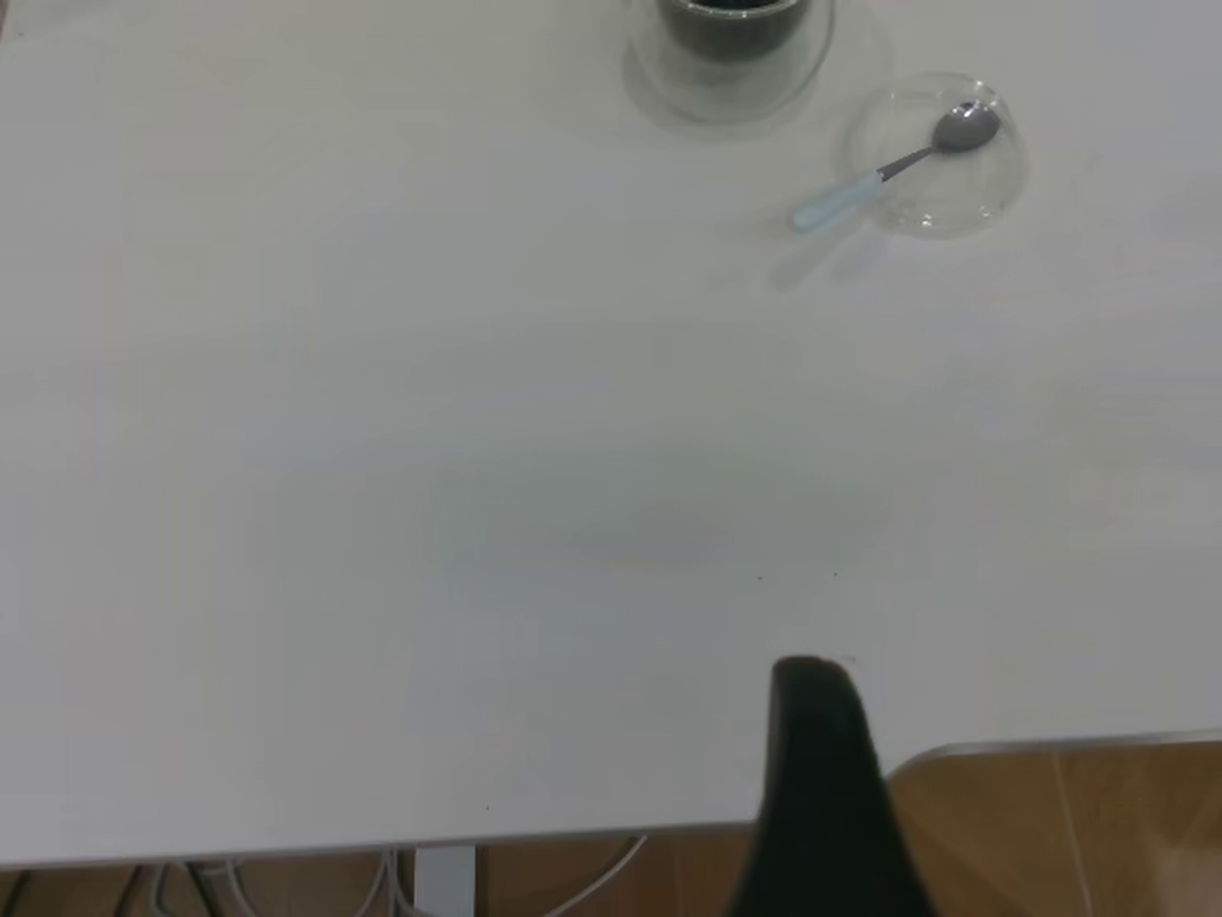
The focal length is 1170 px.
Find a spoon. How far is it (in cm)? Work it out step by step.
Pixel: (969, 125)
Endpoints: (792, 217), (995, 112)
Size in pixels = √((995 - 792)² + (217 - 112)²) = 229 px
True size ≈ 11.8 cm
Depth = focal length × true size / size in pixels = 1170 × 11.8 / 229 = 60.3 cm
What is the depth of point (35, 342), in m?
0.542
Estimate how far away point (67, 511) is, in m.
0.504
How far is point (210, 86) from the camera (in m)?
0.607
